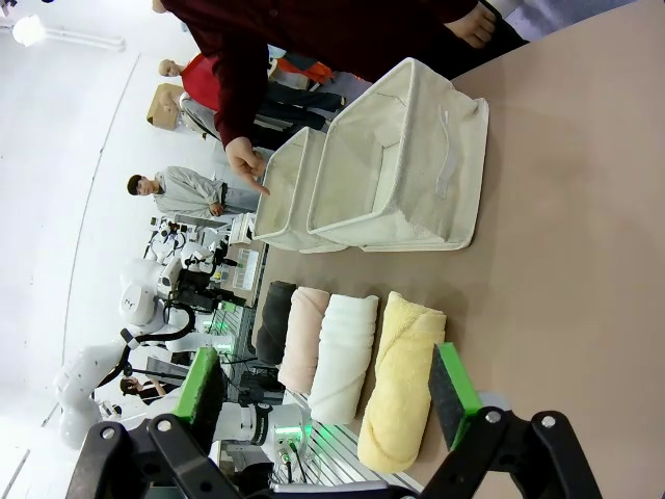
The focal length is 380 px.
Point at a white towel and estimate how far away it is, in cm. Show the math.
Pixel: (349, 321)
Opposite edges: (319, 354), (369, 363)
Size in the image = √((369 - 319)² + (363 - 354)²) = 51 px
Actual size ≈ 7.8 cm
Depth = focal length × actual size / size in the image = 380 × 7.8 / 51 = 58.1 cm
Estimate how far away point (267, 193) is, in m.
0.928
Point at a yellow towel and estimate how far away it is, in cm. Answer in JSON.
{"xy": [398, 405], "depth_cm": 42.2}
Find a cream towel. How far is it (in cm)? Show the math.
Pixel: (308, 301)
Opposite edges: (292, 391), (312, 288)
Size in the image = √((312 - 292)² + (391 - 288)²) = 105 px
Actual size ≈ 21.5 cm
Depth = focal length × actual size / size in the image = 380 × 21.5 / 105 = 77.8 cm
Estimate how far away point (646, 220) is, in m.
0.252
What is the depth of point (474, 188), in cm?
45.4
